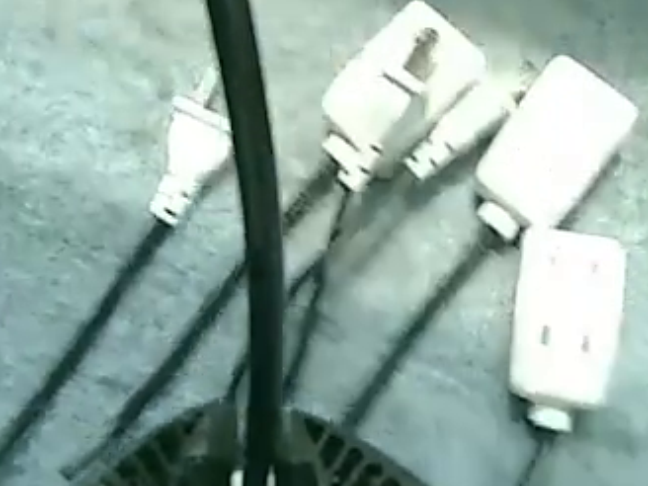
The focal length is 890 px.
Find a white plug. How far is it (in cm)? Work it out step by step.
Location: (567, 307)
Opposite edges: (555, 429), (577, 235)
Size in pixels = √((577 - 555)² + (429 - 235)²) = 195 px
True size ≈ 5.9 cm
Distance from the camera = focal length × true size / size in pixels = 890 × 5.9 / 195 = 26.9 cm
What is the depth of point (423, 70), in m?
0.276
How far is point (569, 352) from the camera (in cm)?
26.2
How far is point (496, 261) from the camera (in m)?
0.287
